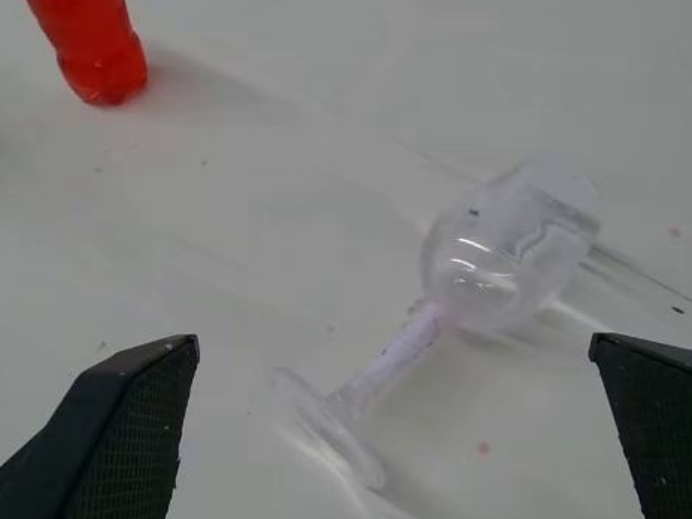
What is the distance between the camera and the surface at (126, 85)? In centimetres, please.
Approx. 42.6 centimetres.
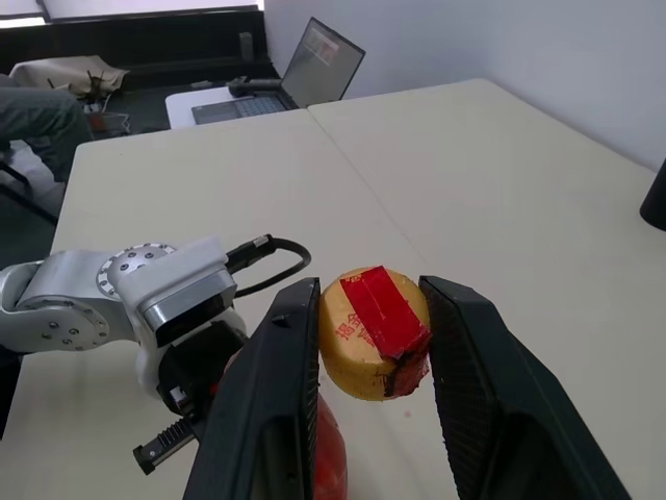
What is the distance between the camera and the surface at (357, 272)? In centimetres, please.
Approx. 9.6 centimetres.
